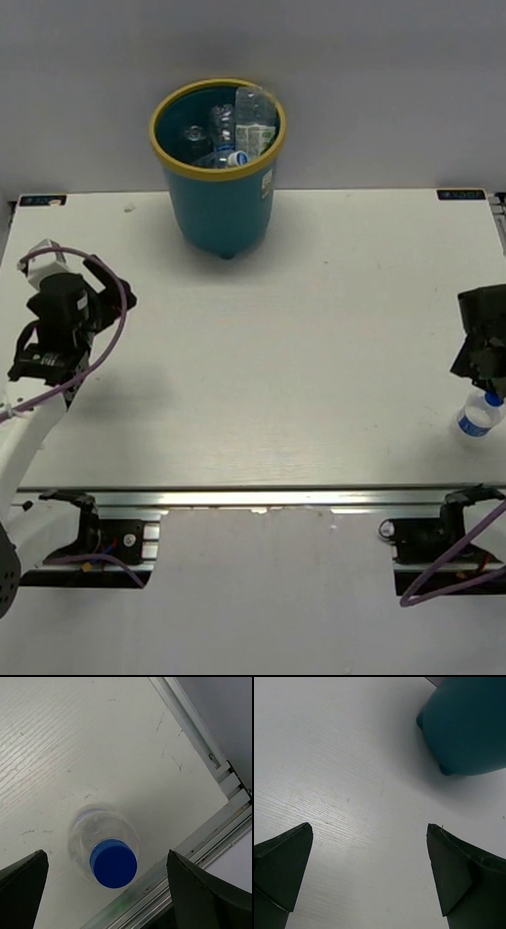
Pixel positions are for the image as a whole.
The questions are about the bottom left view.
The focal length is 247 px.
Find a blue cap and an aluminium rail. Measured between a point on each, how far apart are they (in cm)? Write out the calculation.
Blue cap: at (114, 863), depth: about 16.6 cm
Aluminium rail: at (150, 881), depth: about 34.8 cm
Difference across the image: about 7.0 cm
Depth difference = 34.8 - 16.6 = 18.2 cm
Distance = sqrt(difference across the image^2 + depth difference^2) = sqrt(7.0^2 + 18.2^2) = 19.5 cm
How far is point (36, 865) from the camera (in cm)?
12.8
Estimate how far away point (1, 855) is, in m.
0.296
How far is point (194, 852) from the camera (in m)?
0.364
